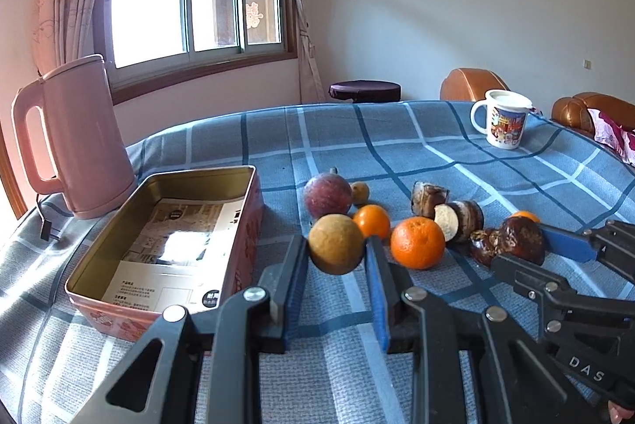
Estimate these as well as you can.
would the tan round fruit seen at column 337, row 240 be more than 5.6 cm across no
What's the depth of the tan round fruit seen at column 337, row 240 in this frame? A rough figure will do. 11 cm
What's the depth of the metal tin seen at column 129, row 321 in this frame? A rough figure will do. 12 cm
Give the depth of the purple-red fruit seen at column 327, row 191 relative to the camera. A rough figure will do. 25 cm
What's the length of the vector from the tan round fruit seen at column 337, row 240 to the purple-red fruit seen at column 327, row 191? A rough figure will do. 14 cm
